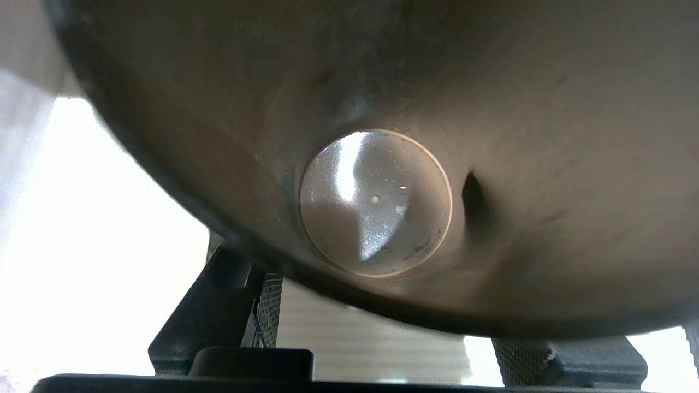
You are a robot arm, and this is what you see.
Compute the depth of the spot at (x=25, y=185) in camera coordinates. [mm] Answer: 172 mm
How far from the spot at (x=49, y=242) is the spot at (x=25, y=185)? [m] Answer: 0.030 m
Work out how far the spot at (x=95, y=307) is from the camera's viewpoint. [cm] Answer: 19.9 cm
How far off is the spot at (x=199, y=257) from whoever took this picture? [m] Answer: 0.219 m
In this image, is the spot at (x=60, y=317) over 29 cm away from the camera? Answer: no
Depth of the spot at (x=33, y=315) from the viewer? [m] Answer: 0.167 m
